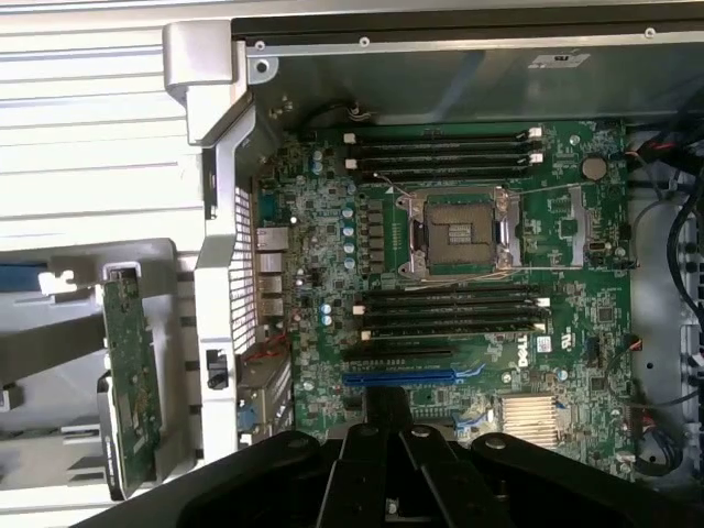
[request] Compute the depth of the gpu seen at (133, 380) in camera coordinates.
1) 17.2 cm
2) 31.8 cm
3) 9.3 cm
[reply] 2) 31.8 cm
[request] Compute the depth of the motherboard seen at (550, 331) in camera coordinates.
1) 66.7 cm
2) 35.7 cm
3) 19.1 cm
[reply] 2) 35.7 cm
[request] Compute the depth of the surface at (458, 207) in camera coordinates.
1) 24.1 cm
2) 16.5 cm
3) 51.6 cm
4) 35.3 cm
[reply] 4) 35.3 cm
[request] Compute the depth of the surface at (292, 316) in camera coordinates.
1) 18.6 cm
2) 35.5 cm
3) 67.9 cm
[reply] 2) 35.5 cm
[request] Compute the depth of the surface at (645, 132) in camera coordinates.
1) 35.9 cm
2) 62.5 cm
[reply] 1) 35.9 cm
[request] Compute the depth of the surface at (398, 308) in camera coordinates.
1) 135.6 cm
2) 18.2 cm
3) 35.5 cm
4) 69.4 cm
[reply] 3) 35.5 cm
